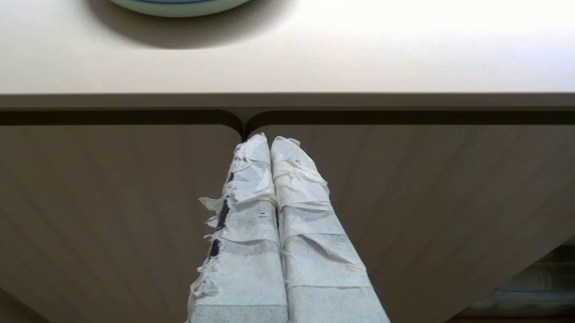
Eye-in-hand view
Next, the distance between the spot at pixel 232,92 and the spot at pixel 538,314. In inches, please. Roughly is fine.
approximately 36 in
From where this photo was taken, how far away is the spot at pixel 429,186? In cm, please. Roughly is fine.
approximately 40 cm
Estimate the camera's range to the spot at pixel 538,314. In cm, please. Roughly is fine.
approximately 93 cm
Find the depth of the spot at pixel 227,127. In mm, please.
approximately 309 mm
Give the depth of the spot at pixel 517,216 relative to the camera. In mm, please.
approximately 462 mm
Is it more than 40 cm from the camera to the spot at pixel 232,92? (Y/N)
N
